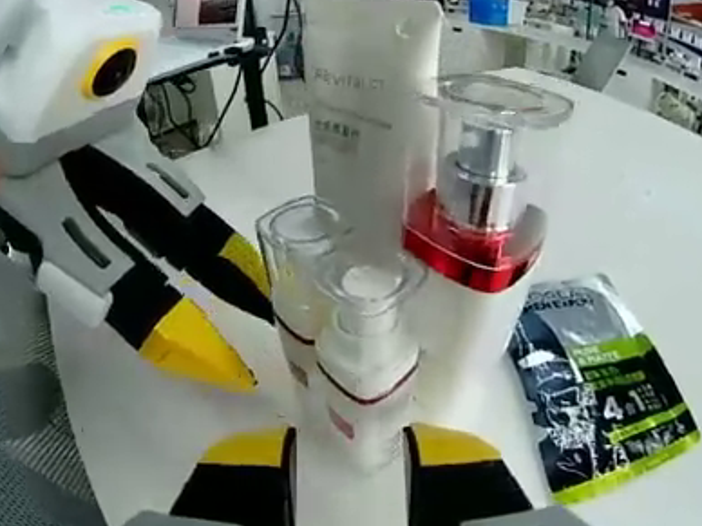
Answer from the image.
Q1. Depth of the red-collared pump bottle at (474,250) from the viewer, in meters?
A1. 0.097 meters

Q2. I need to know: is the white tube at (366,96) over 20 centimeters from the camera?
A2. No

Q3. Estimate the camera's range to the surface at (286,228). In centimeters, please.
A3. 11.9 centimeters

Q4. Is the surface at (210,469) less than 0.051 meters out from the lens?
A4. No

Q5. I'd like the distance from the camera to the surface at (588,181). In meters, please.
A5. 0.387 meters

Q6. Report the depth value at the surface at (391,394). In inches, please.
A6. 4.8 inches

